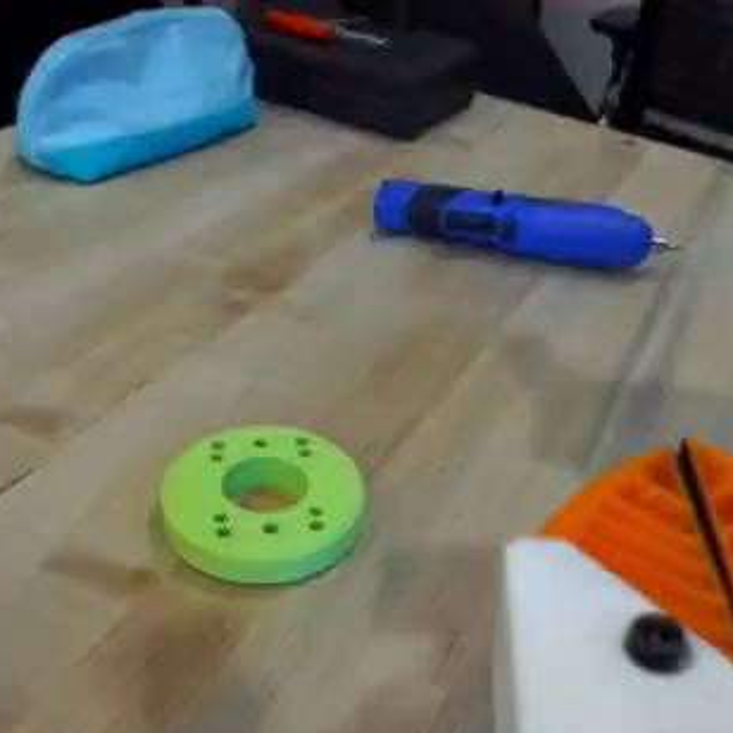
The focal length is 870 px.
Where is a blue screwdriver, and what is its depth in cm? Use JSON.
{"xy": [555, 229], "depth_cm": 61.6}
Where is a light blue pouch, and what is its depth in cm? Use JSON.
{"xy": [139, 86], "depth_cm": 66.6}
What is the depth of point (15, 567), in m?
0.35
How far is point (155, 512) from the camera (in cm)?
38.8
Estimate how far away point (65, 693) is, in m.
0.31
